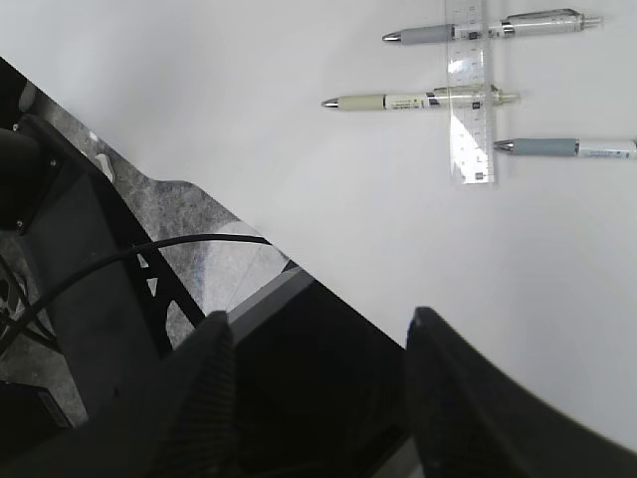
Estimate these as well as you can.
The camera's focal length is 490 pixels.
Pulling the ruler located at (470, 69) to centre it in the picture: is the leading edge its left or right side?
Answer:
left
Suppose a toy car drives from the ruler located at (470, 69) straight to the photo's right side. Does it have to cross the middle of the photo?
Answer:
no
